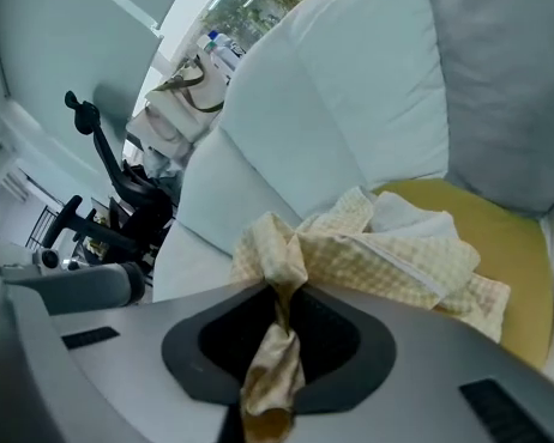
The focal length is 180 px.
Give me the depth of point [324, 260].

11.1 centimeters

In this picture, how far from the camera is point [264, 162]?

33.1 centimeters

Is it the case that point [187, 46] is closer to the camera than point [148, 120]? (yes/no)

no

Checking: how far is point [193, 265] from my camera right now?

34.6 centimeters

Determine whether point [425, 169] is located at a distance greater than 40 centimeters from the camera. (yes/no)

no

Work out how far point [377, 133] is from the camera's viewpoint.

20.4 centimeters

